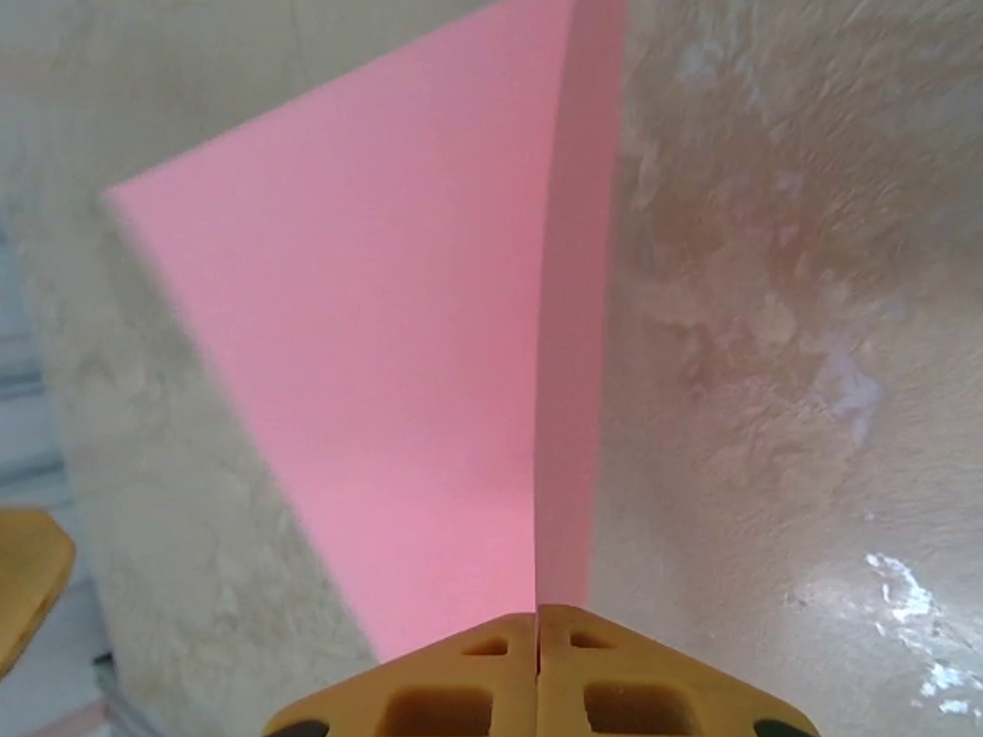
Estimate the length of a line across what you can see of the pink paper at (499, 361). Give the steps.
True span ≈ 15.8 cm
Edge pixels: (357, 71), (588, 544)
Span in pixels = √((588 - 357)² + (544 - 71)²) = 526 px
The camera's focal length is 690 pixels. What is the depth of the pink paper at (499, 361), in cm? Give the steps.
Distance from the camera = focal length · true span / span in pixels = 690 · 15.8 / 526 = 20.7 cm
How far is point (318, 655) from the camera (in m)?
0.32
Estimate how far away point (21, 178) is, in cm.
41.7
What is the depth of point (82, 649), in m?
0.56
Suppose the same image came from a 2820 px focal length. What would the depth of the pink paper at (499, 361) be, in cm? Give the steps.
Distance from the camera = focal length · true span / span in pixels = 2820 · 15.8 / 526 = 84.7 cm
